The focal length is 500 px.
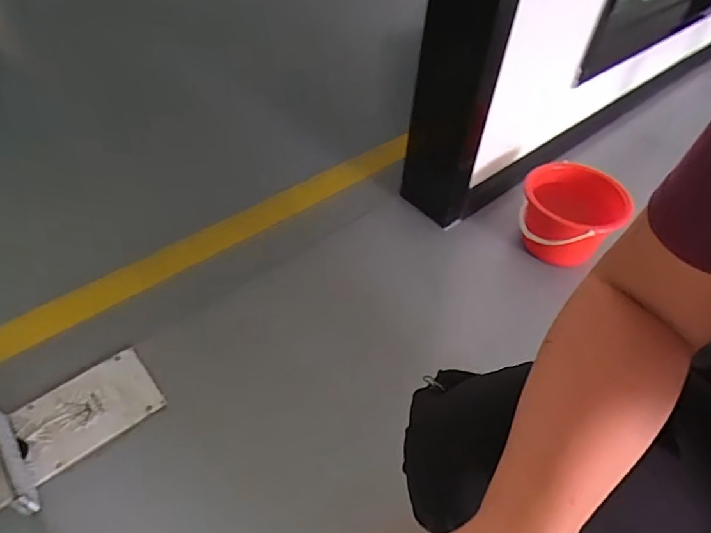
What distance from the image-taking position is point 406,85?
1081 mm

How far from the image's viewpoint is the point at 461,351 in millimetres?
933

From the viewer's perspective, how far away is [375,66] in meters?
0.882

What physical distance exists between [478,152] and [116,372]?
0.730 metres

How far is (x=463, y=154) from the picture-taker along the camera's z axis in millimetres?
919

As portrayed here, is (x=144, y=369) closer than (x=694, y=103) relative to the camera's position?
Yes

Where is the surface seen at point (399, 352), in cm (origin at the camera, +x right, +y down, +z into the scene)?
(8.1, 15.9, 91.8)

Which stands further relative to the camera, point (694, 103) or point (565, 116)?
point (694, 103)

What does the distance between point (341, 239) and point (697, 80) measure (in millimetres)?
1321

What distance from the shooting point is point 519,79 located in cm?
87.0

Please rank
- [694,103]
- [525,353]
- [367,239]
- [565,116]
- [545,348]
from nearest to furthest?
1. [545,348]
2. [525,353]
3. [367,239]
4. [565,116]
5. [694,103]

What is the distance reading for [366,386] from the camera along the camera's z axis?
90.1 cm

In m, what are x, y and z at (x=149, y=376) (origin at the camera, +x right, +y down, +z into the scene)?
(-0.329, 0.176, 0.791)

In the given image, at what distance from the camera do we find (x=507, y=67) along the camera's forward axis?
0.805 meters

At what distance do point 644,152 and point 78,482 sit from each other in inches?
65.98

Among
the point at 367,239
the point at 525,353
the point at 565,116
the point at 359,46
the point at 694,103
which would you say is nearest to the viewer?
the point at 359,46

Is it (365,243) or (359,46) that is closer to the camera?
(359,46)

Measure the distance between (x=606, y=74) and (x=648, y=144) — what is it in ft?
1.784

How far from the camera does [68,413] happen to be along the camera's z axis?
0.745m

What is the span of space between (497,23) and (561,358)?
56.2 centimetres

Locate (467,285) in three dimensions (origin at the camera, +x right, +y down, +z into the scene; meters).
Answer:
(0.210, 0.036, 0.928)

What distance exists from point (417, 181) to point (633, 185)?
964 mm

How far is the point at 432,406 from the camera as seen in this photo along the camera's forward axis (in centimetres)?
44.5
